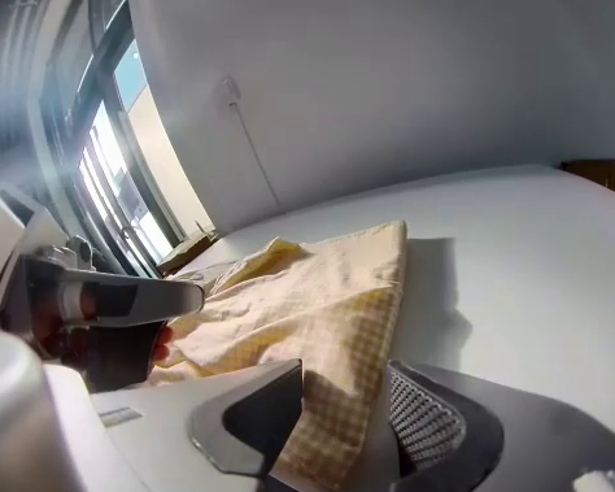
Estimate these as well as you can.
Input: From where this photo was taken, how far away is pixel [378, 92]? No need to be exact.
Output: approximately 0.48 m
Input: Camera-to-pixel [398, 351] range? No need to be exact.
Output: approximately 0.12 m
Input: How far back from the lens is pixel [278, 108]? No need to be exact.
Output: approximately 0.61 m
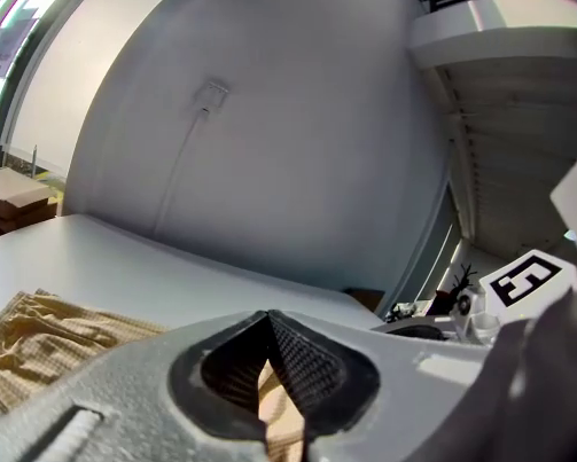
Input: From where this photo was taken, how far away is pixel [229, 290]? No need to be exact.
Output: approximately 0.44 m
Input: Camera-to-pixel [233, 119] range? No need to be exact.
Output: approximately 0.50 m
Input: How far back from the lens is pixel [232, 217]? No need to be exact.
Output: approximately 0.60 m
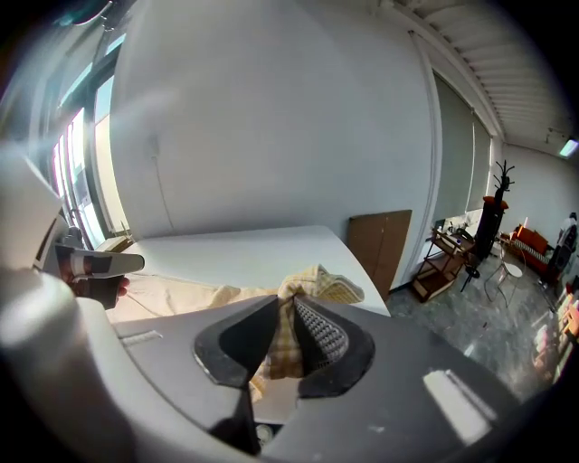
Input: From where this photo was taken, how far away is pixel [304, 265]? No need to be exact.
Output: approximately 0.38 m
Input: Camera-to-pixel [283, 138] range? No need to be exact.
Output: approximately 0.58 m
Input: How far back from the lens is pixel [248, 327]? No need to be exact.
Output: approximately 0.07 m
